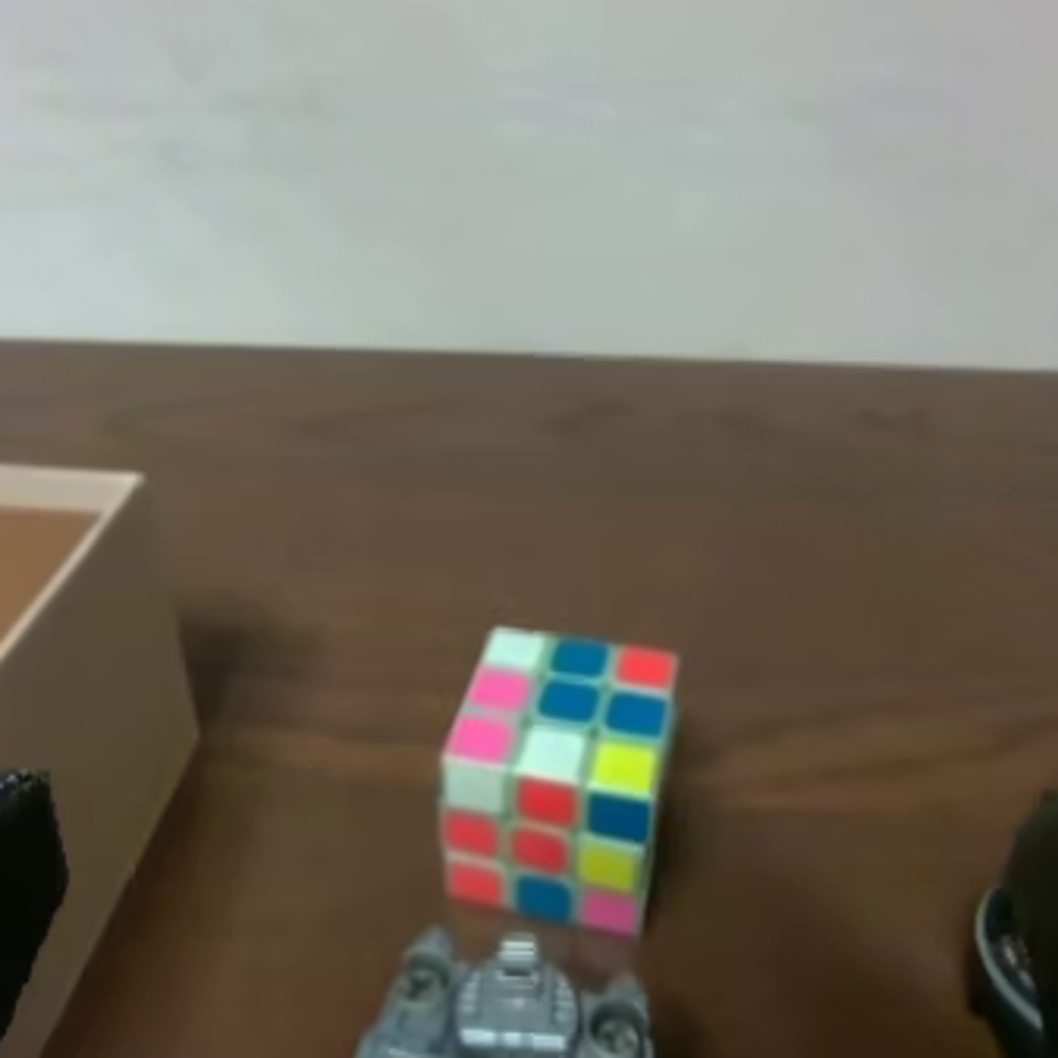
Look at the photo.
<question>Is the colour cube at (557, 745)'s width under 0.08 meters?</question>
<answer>yes</answer>
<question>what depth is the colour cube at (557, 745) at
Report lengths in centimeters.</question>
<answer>Approximately 26.2 centimeters.</answer>
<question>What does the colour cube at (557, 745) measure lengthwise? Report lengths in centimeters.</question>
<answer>I make the colour cube at (557, 745) about 7.7 centimeters.</answer>
